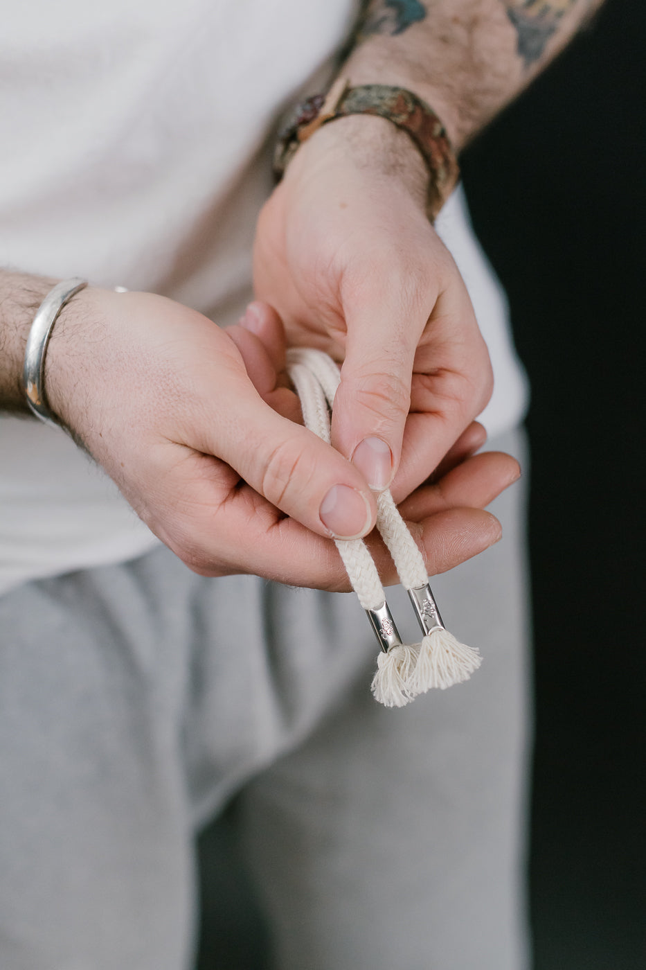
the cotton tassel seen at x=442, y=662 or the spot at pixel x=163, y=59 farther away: the spot at pixel x=163, y=59
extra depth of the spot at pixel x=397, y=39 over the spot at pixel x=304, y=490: 16.1 cm
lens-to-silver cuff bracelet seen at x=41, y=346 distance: 33.6 cm
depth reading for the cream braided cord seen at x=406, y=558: 31.2 cm
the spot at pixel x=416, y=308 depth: 33.1 cm
